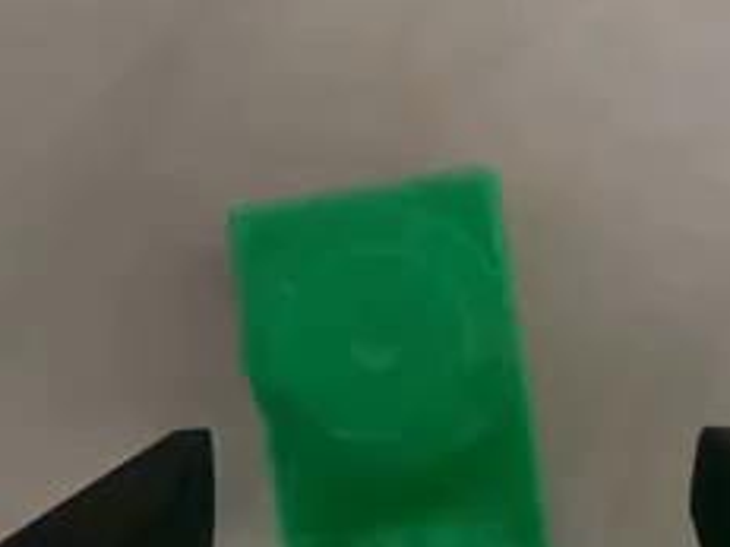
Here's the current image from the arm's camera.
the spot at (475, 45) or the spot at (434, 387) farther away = The spot at (475, 45).
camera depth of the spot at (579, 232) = 133 mm.
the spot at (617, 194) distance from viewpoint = 133 mm.
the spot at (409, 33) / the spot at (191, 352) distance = 51 mm.
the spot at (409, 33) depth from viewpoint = 133 mm.
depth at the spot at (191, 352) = 135 mm.
